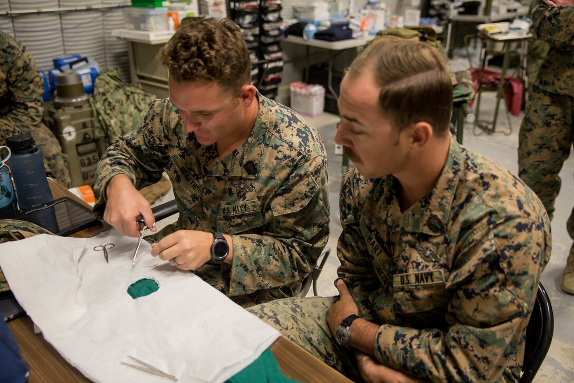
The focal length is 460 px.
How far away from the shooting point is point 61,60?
3.26 m

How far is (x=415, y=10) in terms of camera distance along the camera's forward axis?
5934mm

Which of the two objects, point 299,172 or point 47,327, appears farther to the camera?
point 299,172

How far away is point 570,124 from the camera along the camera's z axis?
227cm

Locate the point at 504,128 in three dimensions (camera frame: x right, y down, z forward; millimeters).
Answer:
(2169, -631, 4590)

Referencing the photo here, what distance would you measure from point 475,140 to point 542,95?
203 centimetres

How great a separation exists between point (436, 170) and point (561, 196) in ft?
9.38

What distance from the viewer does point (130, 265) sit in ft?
3.60

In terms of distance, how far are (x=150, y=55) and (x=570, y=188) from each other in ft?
10.8

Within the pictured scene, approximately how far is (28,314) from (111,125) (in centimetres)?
233

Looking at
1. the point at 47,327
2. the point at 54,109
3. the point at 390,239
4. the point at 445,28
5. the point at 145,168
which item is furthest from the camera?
the point at 445,28

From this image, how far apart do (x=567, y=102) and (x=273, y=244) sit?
5.95ft

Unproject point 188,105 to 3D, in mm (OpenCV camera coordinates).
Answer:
(-247, -214, 1155)

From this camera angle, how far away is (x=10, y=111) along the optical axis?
9.20ft

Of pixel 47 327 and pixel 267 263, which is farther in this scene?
pixel 267 263

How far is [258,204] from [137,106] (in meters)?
2.23

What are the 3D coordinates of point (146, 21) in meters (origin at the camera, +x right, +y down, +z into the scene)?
(-1.00, -1.20, 3.26)

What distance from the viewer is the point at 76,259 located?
3.66 feet

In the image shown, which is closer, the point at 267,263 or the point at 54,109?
the point at 267,263

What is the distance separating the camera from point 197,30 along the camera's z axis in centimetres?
117

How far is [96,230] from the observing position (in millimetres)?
1287

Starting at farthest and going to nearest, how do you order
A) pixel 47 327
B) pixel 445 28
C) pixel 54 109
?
pixel 445 28 → pixel 54 109 → pixel 47 327

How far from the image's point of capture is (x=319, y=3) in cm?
449
